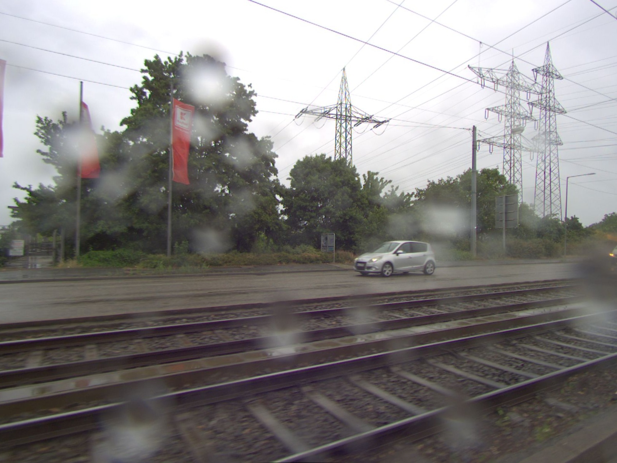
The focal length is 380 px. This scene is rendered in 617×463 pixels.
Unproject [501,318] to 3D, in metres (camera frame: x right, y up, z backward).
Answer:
(3.74, -1.63, -7.44)

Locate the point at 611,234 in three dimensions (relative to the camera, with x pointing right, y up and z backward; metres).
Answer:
(39.16, -0.30, -49.92)

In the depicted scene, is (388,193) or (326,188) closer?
(326,188)

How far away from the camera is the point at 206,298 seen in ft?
31.5

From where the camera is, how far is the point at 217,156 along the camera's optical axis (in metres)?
25.2

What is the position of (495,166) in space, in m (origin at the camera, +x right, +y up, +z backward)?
(23.65, 7.83, -48.55)

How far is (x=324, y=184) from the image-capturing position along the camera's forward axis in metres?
30.5

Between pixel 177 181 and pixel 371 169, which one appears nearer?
pixel 177 181

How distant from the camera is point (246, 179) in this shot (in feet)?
94.8

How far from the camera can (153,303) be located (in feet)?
28.8

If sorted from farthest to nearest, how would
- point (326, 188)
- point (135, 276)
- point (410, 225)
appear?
1. point (410, 225)
2. point (326, 188)
3. point (135, 276)

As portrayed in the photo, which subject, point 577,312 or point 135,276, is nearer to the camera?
point 577,312

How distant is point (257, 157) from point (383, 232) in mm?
10560

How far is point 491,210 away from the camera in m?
43.1

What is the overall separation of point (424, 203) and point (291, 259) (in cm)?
2531

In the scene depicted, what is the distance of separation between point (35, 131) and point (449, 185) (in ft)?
134

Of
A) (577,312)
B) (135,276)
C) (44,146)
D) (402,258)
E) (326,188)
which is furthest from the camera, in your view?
(326,188)

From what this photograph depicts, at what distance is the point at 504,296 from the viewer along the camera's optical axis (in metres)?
11.0

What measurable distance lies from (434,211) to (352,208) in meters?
18.0

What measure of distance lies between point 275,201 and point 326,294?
18.3 meters

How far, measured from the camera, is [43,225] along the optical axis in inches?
904

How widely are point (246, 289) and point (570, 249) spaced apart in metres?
45.3

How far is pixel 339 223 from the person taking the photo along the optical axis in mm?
30695
